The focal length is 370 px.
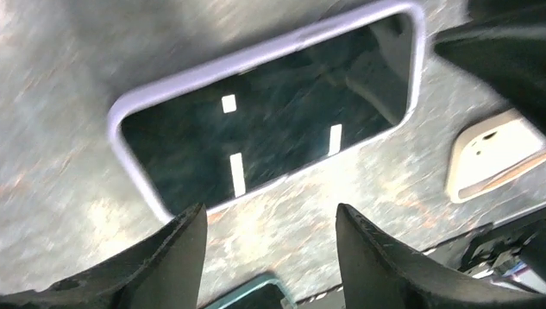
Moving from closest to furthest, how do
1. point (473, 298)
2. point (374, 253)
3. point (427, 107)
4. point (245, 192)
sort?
point (473, 298) → point (374, 253) → point (245, 192) → point (427, 107)

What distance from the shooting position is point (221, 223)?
22.1 centimetres

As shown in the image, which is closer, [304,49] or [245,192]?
[304,49]

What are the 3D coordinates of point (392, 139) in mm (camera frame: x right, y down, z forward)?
(76, -9, 237)

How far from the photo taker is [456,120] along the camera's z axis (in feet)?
0.827

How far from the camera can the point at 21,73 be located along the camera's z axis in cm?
13.4

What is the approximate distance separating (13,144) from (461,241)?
1.276ft

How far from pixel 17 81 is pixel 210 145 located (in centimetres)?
7.6

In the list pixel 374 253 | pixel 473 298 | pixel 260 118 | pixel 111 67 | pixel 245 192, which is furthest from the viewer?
pixel 245 192

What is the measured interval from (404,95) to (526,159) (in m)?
0.188

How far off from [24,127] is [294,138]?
116 millimetres

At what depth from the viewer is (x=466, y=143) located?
0.264 metres

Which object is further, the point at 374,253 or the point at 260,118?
the point at 260,118

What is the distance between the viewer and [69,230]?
183mm

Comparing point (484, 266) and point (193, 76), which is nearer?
point (193, 76)

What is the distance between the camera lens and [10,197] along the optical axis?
0.525 ft

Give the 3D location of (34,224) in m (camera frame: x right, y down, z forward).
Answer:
(-0.112, 0.033, 0.173)

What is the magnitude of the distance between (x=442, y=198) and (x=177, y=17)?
0.853 feet

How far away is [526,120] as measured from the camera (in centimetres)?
15.2

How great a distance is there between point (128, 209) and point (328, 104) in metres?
0.114

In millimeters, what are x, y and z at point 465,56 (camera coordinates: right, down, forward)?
(81, -41, 157)

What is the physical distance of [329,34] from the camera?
0.535 ft

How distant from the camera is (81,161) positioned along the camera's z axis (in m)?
0.163
